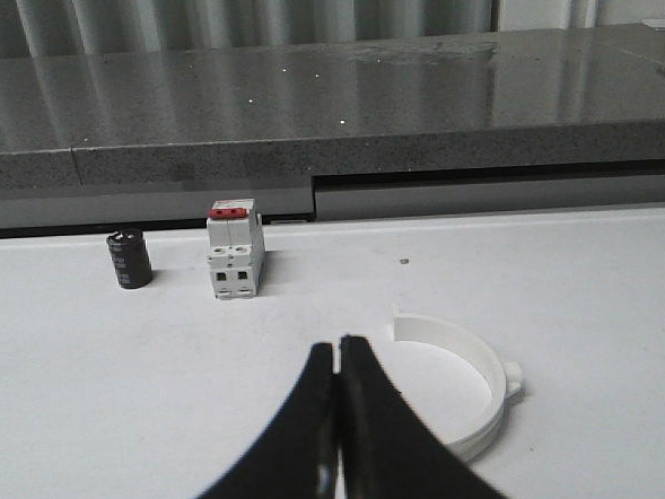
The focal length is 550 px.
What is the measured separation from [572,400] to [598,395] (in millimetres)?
18

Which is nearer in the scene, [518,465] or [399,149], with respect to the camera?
[518,465]

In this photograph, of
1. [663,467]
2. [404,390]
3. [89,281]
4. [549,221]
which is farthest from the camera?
[549,221]

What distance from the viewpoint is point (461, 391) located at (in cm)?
36.5

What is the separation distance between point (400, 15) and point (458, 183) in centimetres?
56.1

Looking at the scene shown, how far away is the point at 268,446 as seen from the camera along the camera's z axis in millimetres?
77

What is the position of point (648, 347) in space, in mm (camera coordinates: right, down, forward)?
(219, 67, 390)

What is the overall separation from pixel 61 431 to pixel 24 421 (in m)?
0.03

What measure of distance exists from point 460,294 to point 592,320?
0.323 feet

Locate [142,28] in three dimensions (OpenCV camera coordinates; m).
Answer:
(-0.355, -0.413, 1.037)

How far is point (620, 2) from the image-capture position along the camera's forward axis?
39.19 inches

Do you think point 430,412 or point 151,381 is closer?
point 430,412

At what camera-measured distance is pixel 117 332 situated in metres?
0.44

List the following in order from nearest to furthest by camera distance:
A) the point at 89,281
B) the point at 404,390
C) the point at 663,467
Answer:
the point at 663,467 < the point at 404,390 < the point at 89,281

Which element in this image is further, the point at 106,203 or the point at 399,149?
the point at 106,203

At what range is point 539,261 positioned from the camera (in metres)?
0.49

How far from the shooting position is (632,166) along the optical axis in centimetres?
57.1

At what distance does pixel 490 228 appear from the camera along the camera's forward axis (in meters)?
0.55

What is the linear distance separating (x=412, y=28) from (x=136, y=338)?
0.80 metres

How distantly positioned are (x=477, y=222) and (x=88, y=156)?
388mm

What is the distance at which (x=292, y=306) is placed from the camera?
459 millimetres

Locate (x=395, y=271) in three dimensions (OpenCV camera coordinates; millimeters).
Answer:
(56, 20, 495)

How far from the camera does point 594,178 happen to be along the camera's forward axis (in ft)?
1.86
